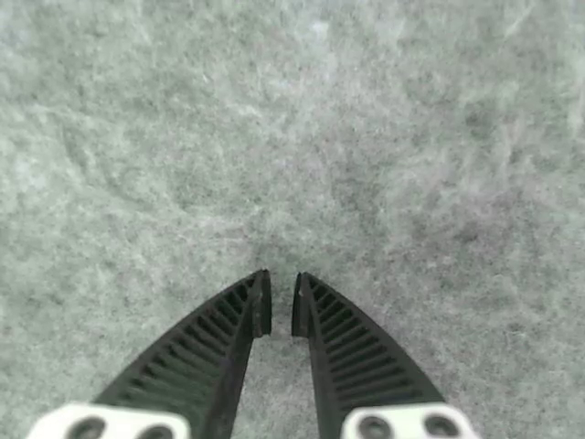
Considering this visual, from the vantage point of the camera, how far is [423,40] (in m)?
0.130

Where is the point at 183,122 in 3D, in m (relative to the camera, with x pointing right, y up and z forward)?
(-0.031, 0.027, 0.124)

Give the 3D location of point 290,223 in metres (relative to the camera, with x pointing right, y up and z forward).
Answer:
(0.001, -0.003, 0.129)

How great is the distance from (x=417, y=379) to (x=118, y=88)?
0.110 metres

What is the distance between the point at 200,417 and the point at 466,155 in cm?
10.8

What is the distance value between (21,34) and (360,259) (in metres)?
0.120

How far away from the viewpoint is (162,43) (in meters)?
0.123

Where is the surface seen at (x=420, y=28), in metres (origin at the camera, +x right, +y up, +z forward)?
(0.041, 0.057, 0.130)

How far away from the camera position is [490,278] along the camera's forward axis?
137 millimetres

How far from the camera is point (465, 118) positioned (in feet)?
0.434

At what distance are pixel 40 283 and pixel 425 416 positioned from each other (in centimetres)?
10.9

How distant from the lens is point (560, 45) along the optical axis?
0.134 metres

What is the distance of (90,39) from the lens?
0.396 ft

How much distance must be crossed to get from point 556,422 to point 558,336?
0.030 metres

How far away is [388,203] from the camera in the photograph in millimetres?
131

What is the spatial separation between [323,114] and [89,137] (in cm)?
7.0

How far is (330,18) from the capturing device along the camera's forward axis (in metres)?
0.127

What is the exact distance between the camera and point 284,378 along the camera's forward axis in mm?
131
